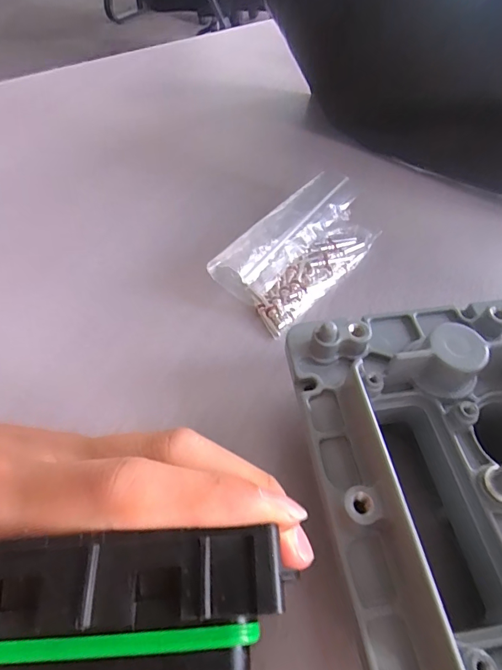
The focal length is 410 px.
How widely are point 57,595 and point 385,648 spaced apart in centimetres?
8.8

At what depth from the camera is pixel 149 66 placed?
40.4cm

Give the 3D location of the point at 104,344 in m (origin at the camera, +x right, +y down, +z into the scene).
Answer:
(-0.081, 0.005, 0.226)

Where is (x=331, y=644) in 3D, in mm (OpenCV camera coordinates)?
(28, 109, 144)

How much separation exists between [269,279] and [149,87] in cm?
27.6

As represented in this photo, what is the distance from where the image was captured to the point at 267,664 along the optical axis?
0.141 m

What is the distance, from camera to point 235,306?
22.9 cm

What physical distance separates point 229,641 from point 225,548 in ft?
0.058

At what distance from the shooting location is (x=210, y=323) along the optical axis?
0.224m

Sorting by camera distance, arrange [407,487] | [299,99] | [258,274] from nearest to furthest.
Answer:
[407,487] → [258,274] → [299,99]

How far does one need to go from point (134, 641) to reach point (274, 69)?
470 mm

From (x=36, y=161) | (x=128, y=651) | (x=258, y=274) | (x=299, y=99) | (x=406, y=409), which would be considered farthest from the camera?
(x=299, y=99)

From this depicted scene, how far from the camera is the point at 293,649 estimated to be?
0.143 m

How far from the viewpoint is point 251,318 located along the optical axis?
0.229 metres

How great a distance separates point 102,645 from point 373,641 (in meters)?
0.073

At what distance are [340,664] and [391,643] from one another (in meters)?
0.040

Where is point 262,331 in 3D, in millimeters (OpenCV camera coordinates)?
(6, -2, 225)

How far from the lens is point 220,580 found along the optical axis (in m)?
0.091

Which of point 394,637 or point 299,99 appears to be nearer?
point 394,637

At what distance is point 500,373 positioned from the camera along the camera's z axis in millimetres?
164

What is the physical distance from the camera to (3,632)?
86mm

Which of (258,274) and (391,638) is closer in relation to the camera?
(391,638)

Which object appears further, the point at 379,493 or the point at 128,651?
the point at 379,493
